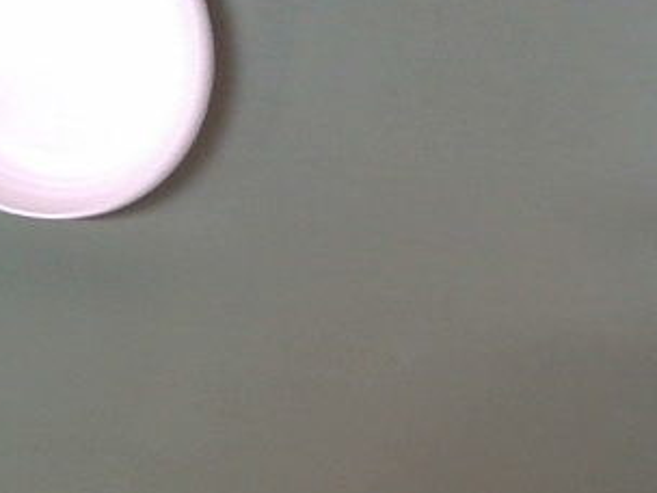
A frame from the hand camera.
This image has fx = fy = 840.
Now find how far pixel (132, 383) is from pixel (556, 360). Use cm. Reply in plain English.
The actual distance between pixel (556, 360) and pixel (132, 383) is close to 27.9 cm.
Where along the depth axis is pixel (567, 63), counting from the camera (cm)? Reply in plain English.
The camera is separated from pixel (567, 63) by 49.4 cm.
How far into the scene is pixel (290, 143), counting from the camera (cm)? Reply in plain English.
The camera sees pixel (290, 143) at a depth of 52.6 cm.
Find the depth of pixel (556, 360). Use cm. Reply in plain English.
From the lens, pixel (556, 360) is about 52.8 cm away.
In this picture, how far from the camera is pixel (305, 485) (cm)? Reply in plain English.
Measured from the camera, pixel (305, 485) is 56.8 cm away.
Can you estimate how far pixel (305, 485) is from pixel (567, 63) (cm)? Reply in plain English.
The straight-line distance between pixel (567, 63) and pixel (305, 485) is 32.2 cm.
